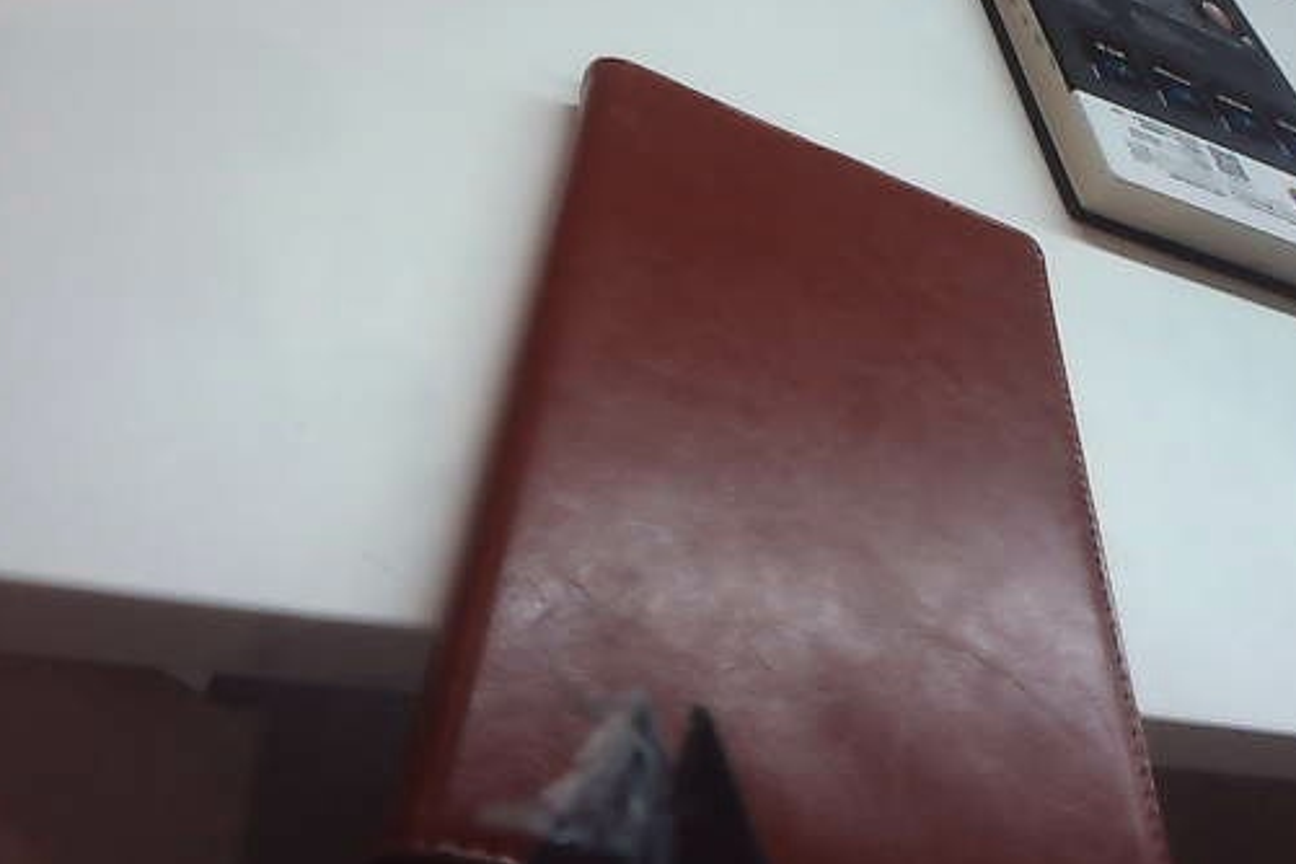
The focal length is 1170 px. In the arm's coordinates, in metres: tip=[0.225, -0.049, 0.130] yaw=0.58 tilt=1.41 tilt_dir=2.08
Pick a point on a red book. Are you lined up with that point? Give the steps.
Red book: at (782, 510)
Spot straight below the gripper: below the image
Offset right in the image ~ 0.052 m
Offset up in the image ~ 0.109 m
Image right, in the arm's axes = (cos(yaw), sin(yaw)) = (cos(0.58), sin(0.58)) = (0.836, 0.548)
Image up, in the arm's axes = (-sin(yaw), cos(yaw)) = (-0.548, 0.836)
Move = offset right * image right + offset up * image up = 0.052 * (0.836, 0.548) + 0.109 * (-0.548, 0.836) = (-0.016, 0.120) m
Goal = tip + move = (0.225, -0.049) + (-0.016, 0.120) = (0.209, 0.071) m
Length of the move = sqrt((-0.016)**2 + 0.120**2) = 0.121 m
Lined up (within 0.02 m)? 0.121 >= 0.02, so no
